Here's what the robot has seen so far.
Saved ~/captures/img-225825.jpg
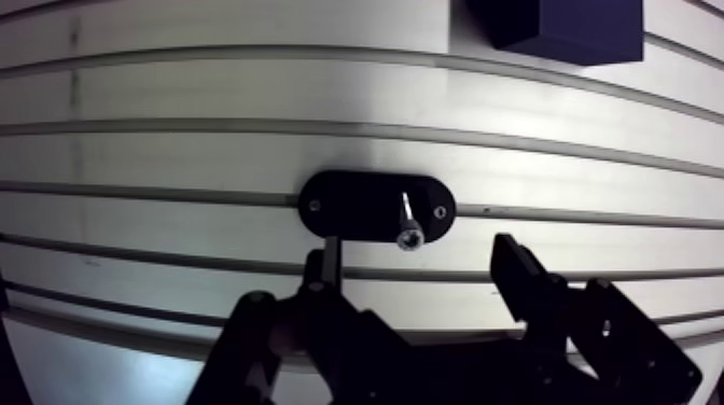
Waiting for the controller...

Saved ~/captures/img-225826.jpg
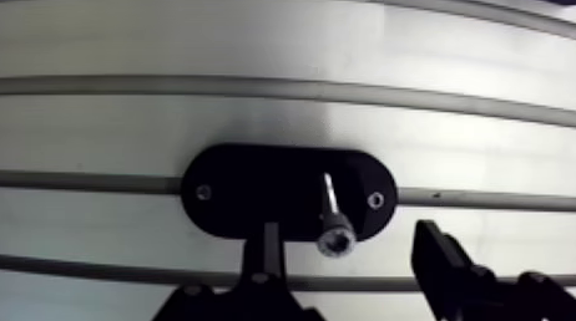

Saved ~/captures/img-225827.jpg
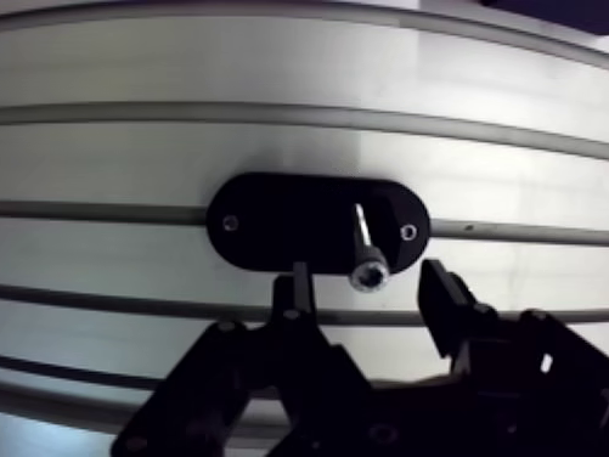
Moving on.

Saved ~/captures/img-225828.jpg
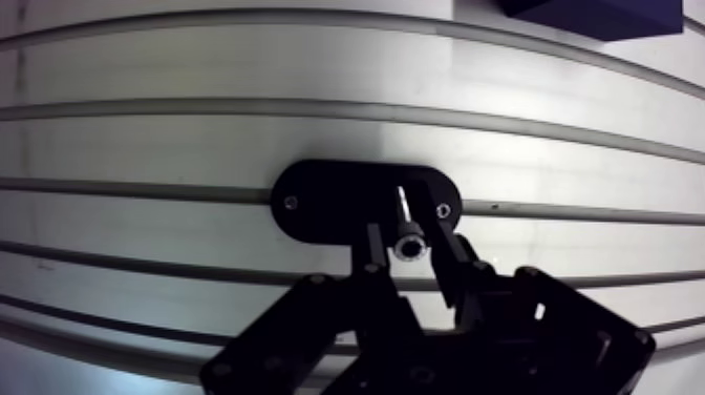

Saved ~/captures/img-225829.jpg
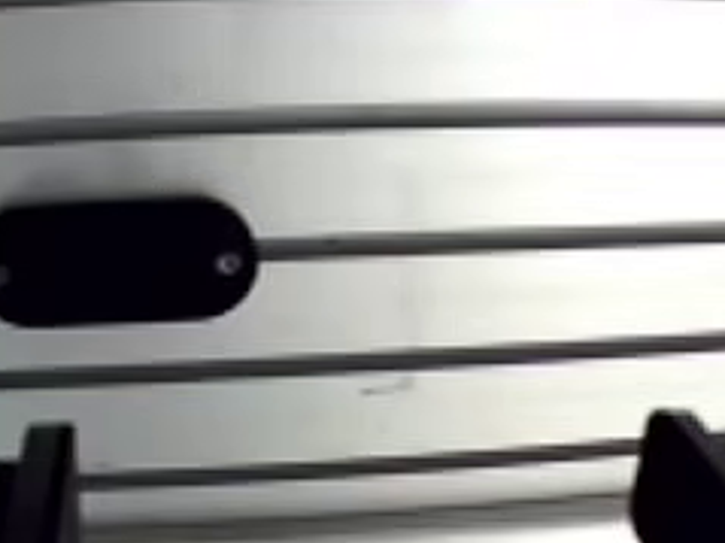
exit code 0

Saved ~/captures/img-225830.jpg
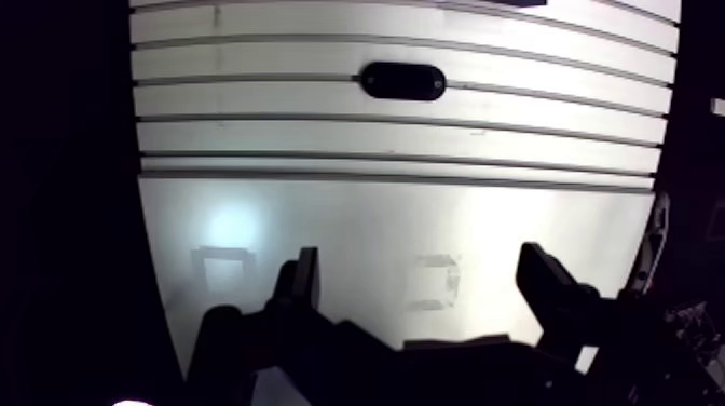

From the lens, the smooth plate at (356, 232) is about 0.565m away.
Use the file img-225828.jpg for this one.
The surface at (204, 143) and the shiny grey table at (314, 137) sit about 0.062m from each other.
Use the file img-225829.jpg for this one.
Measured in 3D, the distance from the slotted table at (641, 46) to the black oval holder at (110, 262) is 0.210m.
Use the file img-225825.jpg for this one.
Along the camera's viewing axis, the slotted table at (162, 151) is 0.270m out.
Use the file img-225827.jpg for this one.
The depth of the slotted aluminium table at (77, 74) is 0.196m.
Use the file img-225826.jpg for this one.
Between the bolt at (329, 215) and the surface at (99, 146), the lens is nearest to the bolt at (329, 215).
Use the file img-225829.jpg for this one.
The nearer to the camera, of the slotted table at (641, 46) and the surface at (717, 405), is the slotted table at (641, 46).
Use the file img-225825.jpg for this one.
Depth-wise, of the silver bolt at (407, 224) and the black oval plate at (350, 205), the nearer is the silver bolt.
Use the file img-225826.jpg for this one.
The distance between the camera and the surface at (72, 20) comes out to 0.211m.
